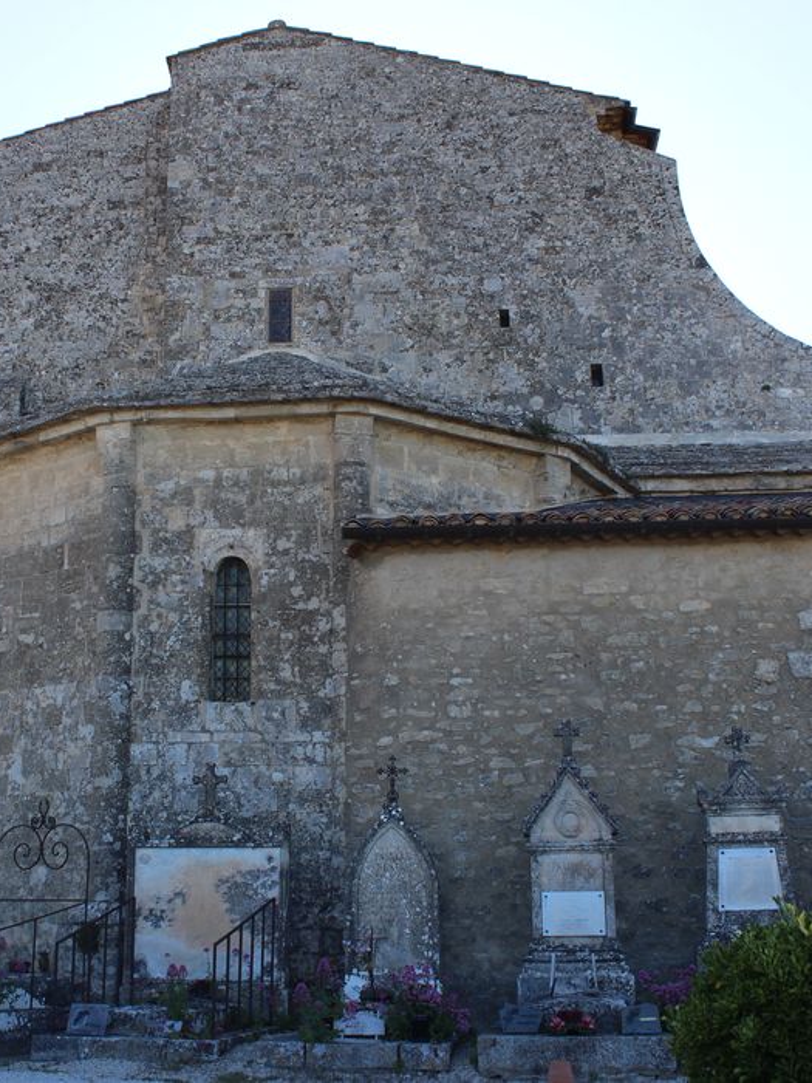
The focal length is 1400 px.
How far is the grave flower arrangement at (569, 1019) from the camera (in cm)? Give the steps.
Edge pixels: (541, 1021), (597, 1021)
Real span ≈ 37.9 cm
Span in the image = 597 - 541 = 56 px
Depth = focal length * real span / span in the image = 1400 * 37.9 / 56 = 947.5 cm
